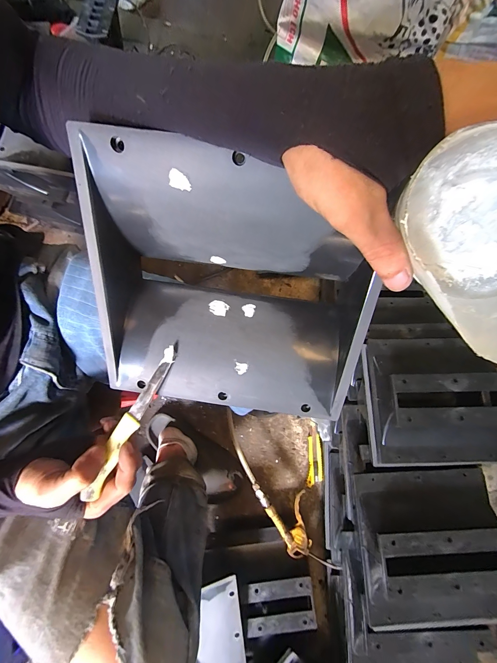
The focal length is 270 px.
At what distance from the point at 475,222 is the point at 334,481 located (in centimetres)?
62.5

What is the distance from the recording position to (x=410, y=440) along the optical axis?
501mm

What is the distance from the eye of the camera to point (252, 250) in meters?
0.245

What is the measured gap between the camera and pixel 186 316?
280 mm

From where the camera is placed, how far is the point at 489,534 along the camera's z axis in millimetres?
439

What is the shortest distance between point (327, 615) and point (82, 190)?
96.2 cm

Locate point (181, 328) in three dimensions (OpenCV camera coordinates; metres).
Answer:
(-0.068, -0.003, 0.278)

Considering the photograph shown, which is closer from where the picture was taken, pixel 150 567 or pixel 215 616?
pixel 150 567

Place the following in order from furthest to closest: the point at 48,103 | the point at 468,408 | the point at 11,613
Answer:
the point at 468,408, the point at 11,613, the point at 48,103

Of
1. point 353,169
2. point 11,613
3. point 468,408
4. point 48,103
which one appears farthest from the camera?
point 468,408

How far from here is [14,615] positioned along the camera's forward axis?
9.93 inches

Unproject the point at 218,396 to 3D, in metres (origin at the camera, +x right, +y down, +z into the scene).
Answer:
(-0.031, 0.066, 0.282)

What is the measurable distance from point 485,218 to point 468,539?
527 millimetres

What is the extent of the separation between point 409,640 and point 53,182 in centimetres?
110.2

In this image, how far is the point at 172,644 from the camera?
0.262 meters

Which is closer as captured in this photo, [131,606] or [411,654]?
[131,606]

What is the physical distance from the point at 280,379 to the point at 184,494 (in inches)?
13.32

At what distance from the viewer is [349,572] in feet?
1.756

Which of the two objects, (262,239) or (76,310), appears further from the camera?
(76,310)

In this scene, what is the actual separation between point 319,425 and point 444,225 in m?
0.647

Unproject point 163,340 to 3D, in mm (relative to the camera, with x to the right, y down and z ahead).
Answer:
(-86, 9, 278)

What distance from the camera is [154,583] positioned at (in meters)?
0.289

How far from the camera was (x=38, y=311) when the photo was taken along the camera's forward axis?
0.325m
